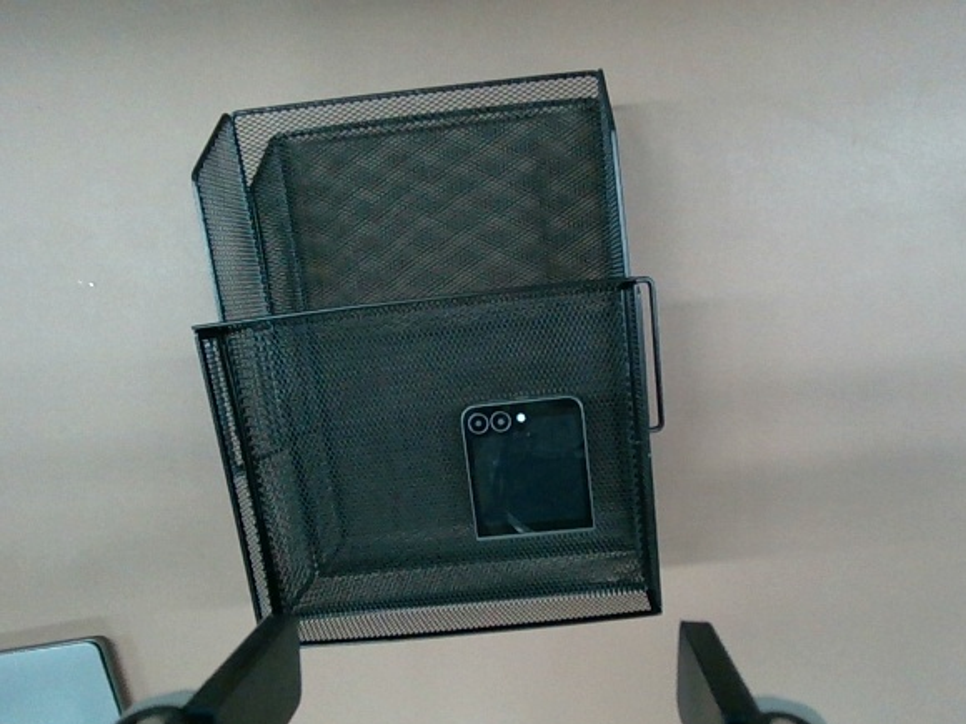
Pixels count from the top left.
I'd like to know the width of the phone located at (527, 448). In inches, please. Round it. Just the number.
3

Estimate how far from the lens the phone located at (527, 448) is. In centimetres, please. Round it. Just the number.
38

